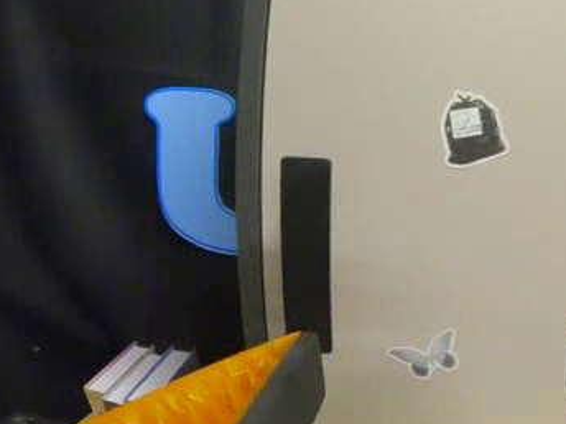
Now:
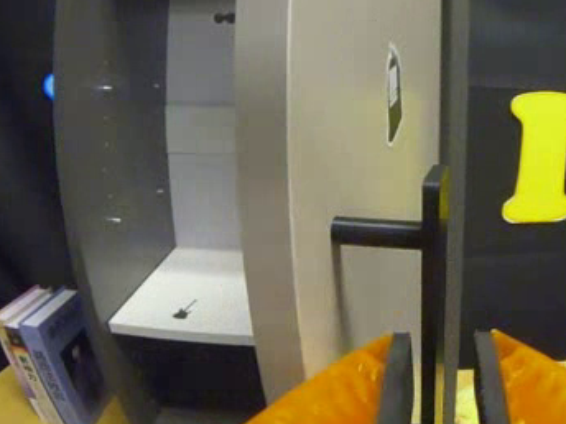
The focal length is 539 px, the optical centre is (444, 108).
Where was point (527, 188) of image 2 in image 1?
out of view
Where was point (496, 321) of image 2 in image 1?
out of view
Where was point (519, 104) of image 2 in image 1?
out of view
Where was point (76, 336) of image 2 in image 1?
hidden
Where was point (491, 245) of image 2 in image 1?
out of view
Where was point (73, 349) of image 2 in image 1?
hidden
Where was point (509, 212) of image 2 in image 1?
out of view
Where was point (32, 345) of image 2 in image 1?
hidden
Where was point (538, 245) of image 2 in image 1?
out of view
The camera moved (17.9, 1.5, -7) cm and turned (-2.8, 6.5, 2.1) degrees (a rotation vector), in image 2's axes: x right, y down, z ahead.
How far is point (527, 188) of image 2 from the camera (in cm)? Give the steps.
In image 1: out of view, so can't triangulate
Depth ≈ 102.8 cm
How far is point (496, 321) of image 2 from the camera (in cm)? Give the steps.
In image 1: out of view, so can't triangulate
Depth ≈ 105.5 cm
